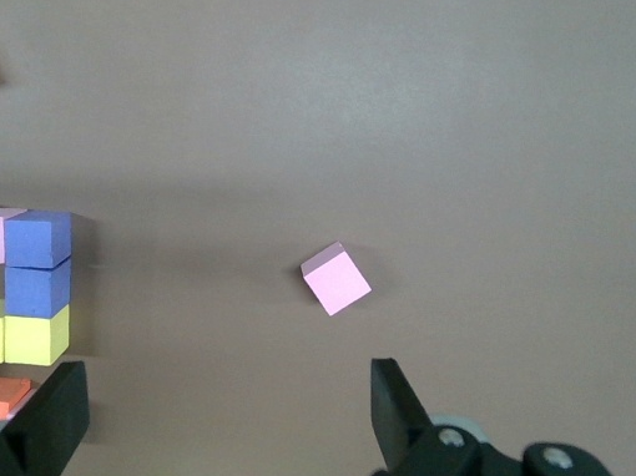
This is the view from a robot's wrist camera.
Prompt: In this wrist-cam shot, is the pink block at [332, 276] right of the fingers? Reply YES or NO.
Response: YES

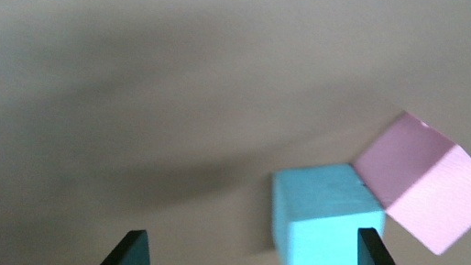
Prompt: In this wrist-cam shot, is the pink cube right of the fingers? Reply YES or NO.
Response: YES

